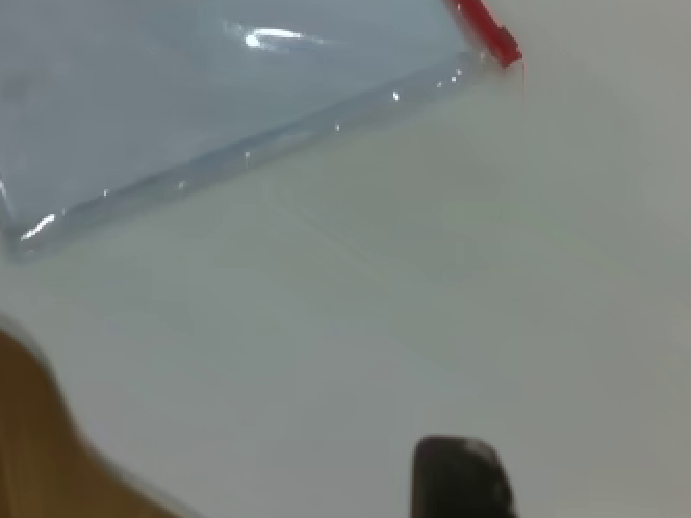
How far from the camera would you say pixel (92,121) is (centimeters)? roughly 52 cm
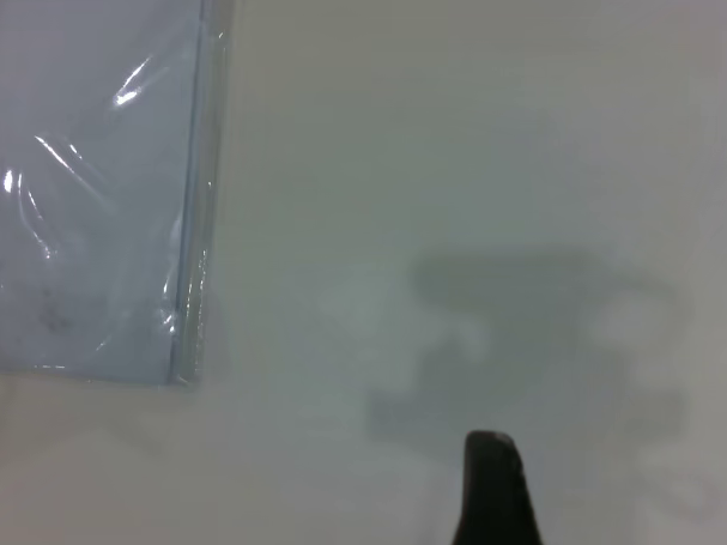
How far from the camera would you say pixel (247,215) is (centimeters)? roughly 38 cm
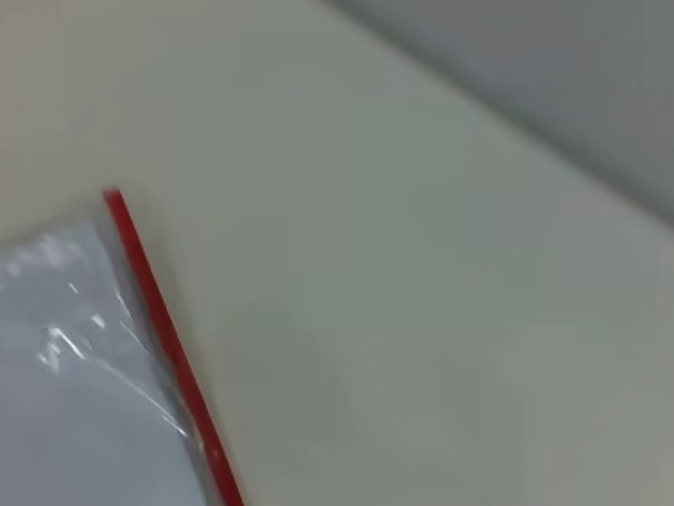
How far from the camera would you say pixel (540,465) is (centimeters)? roughly 57 cm
